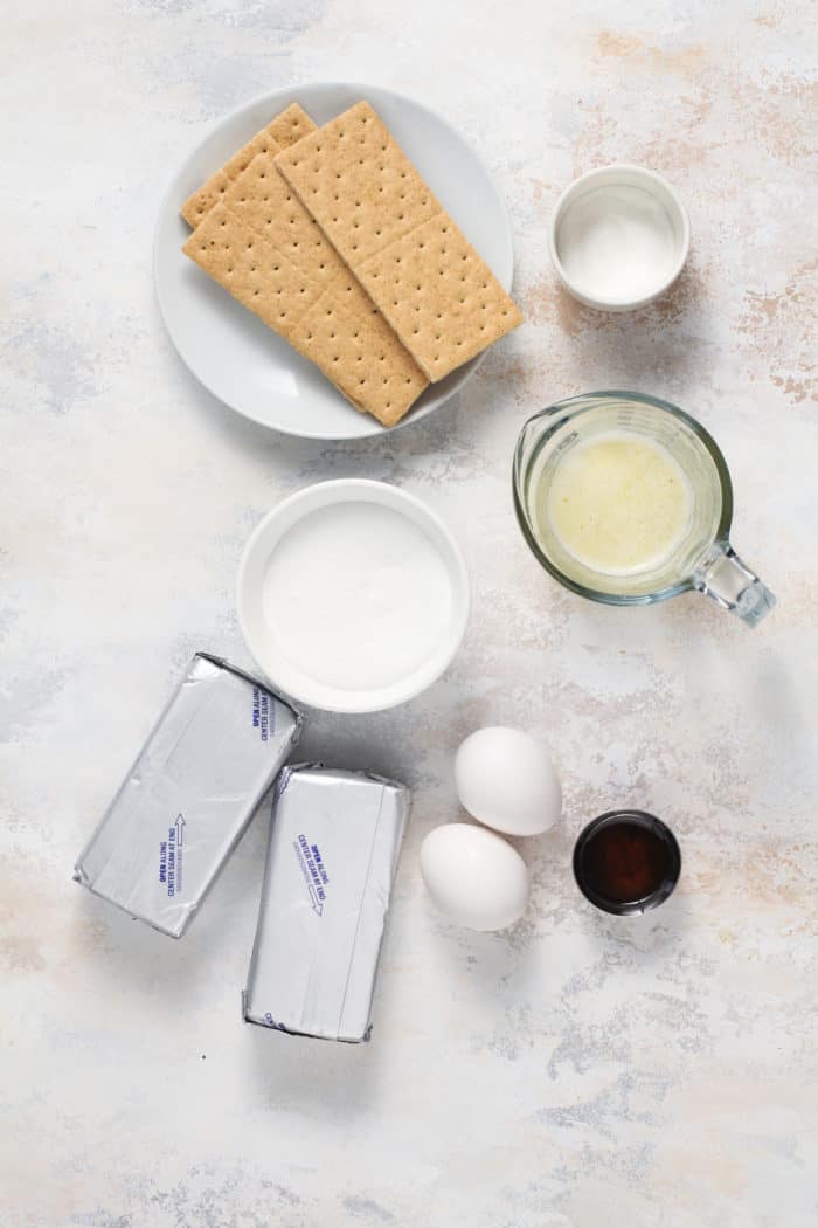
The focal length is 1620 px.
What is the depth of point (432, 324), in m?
0.854
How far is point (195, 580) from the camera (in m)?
0.900
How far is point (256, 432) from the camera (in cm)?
89.4
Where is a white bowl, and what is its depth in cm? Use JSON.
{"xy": [262, 608], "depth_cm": 84.8}
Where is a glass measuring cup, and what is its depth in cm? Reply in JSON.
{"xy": [691, 544], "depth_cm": 82.5}
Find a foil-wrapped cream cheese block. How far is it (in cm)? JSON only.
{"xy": [324, 902], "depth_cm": 86.1}
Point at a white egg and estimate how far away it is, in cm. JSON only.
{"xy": [508, 781], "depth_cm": 83.0}
